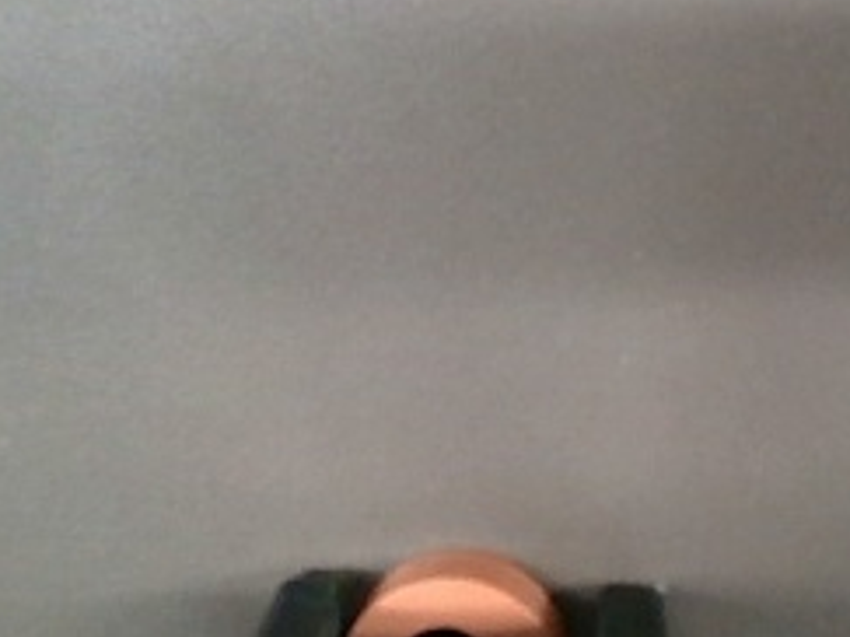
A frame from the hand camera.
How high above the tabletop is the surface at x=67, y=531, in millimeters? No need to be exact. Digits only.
0

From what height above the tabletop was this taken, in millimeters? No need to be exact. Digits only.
147

